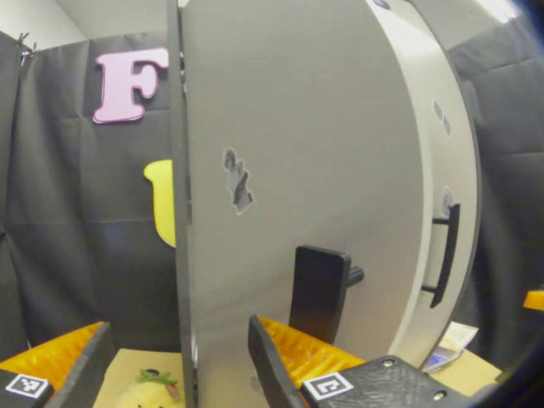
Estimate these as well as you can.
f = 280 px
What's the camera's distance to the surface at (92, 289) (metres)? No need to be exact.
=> 0.70 metres
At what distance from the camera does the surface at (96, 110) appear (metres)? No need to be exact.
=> 0.71 metres
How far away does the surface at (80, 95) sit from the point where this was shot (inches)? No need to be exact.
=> 27 inches
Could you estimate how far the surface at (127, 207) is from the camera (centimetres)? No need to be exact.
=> 74 centimetres
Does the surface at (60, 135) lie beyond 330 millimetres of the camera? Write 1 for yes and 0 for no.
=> 1
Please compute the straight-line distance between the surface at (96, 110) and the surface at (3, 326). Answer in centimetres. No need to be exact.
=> 92 centimetres
